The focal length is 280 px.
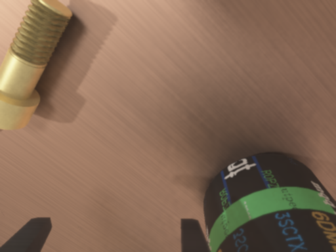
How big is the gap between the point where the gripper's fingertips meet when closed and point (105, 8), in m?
0.091

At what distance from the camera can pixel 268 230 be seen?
102mm

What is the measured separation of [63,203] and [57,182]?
0.052 feet

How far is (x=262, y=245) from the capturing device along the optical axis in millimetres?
98

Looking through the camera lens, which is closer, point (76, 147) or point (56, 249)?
point (76, 147)

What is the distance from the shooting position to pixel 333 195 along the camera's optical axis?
160 mm

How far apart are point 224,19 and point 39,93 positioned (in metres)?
0.096

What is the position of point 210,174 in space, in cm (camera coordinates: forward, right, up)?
(15.7, 2.4, -2.8)

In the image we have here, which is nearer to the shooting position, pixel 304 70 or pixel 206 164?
pixel 304 70

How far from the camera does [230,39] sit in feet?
0.415

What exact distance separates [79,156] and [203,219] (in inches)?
3.28

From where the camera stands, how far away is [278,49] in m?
0.128

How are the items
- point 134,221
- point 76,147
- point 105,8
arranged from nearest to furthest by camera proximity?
point 105,8, point 76,147, point 134,221

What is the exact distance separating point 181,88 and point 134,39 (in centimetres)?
3.2

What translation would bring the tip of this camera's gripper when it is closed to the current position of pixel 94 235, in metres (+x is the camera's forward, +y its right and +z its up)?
(0.070, -0.026, -0.032)

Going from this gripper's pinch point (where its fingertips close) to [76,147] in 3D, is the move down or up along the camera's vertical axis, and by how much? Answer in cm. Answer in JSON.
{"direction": "up", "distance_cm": 2.6}

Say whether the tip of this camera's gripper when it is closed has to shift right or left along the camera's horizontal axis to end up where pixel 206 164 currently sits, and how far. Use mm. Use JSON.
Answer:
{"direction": "right", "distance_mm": 42}

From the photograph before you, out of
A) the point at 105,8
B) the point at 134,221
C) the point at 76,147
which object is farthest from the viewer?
the point at 134,221

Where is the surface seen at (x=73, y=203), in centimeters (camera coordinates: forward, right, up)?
(16.8, -5.7, -4.7)

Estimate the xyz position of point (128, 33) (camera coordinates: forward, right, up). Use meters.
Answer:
(0.127, -0.018, 0.042)

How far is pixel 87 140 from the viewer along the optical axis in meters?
0.150

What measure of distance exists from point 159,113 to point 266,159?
0.194 feet

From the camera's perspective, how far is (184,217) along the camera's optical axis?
170mm

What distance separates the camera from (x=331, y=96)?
13.6 cm

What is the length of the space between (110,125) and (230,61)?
0.225ft

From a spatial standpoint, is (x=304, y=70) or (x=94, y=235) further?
(x=94, y=235)

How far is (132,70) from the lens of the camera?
134 mm
